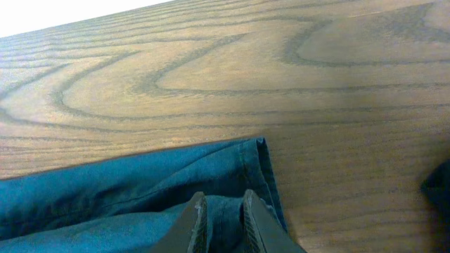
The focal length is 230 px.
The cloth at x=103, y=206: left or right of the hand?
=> From what I can see, left.
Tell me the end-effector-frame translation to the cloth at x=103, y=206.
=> Go 0.095 m left, 0.063 m down and 0.064 m forward.
